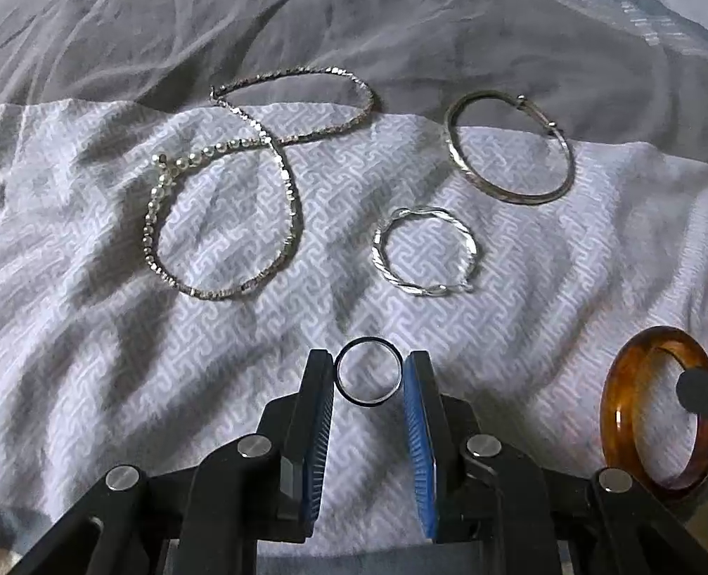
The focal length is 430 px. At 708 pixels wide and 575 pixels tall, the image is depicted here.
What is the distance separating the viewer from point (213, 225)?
158 millimetres

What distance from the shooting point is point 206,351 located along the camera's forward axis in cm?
13.9

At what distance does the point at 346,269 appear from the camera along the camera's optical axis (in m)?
0.157

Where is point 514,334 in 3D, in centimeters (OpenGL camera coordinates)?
(6.0, -1.9, -15.6)

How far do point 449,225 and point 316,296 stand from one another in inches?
2.40

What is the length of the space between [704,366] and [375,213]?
16.3 centimetres

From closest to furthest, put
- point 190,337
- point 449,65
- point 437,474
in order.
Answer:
point 437,474 < point 190,337 < point 449,65

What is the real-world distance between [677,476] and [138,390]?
21.9cm

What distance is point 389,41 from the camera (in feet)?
0.679

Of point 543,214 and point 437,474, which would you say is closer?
point 437,474

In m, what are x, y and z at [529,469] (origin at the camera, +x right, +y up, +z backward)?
(0.031, -0.034, -0.069)

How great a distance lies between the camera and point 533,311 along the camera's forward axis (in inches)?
6.32

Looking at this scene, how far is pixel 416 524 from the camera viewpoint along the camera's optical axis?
0.433 feet

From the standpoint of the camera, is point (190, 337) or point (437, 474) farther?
point (190, 337)

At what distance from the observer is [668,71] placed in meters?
0.259

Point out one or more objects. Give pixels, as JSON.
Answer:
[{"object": "thin dark ring", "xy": [368, 373]}, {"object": "plain silver bangle", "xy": [510, 145]}, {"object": "twisted silver bracelet", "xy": [425, 252]}, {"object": "beaded silver necklace", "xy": [246, 166]}]

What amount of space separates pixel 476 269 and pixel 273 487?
118 mm

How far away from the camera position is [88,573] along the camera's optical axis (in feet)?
0.147
